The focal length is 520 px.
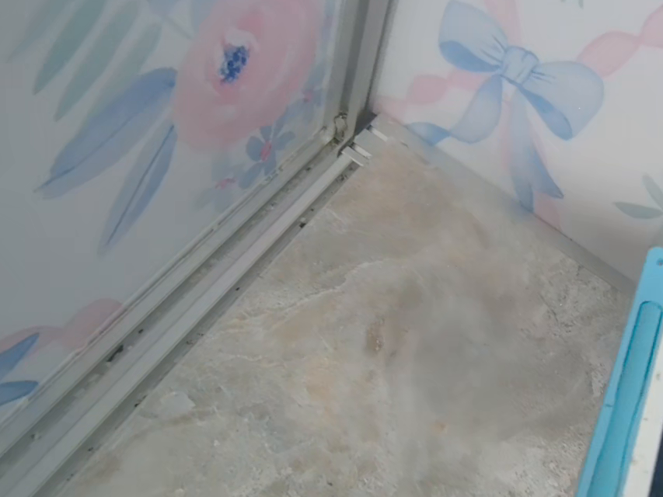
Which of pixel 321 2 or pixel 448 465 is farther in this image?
pixel 321 2

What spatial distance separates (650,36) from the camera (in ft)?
1.082

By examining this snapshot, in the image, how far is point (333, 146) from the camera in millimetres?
504

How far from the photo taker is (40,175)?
289mm

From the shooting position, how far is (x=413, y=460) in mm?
318

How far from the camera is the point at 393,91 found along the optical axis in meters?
0.494

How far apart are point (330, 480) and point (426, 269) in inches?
6.35

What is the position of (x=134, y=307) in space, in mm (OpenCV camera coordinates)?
(-124, 39, 406)

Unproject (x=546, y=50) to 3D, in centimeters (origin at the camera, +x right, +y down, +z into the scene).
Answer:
(16.4, -14.4, 38.3)

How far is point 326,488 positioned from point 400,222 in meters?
0.197

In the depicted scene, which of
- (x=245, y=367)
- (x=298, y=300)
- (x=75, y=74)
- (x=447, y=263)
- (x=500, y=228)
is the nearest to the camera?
(x=75, y=74)

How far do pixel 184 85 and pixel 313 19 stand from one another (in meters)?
0.125

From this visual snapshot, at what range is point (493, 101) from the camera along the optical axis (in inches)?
17.11

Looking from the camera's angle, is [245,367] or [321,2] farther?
[321,2]

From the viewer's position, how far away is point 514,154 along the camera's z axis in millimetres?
449

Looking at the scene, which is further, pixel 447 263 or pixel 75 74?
pixel 447 263

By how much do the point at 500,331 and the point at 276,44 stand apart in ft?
0.814

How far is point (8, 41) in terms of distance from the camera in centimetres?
24.3

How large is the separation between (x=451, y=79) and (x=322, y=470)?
312 millimetres

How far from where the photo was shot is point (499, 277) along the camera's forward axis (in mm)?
405

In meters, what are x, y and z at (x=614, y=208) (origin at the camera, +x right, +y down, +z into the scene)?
(0.246, -0.035, 0.415)

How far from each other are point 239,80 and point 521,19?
8.11 inches

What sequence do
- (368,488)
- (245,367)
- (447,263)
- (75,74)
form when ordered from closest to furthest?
(75,74)
(368,488)
(245,367)
(447,263)
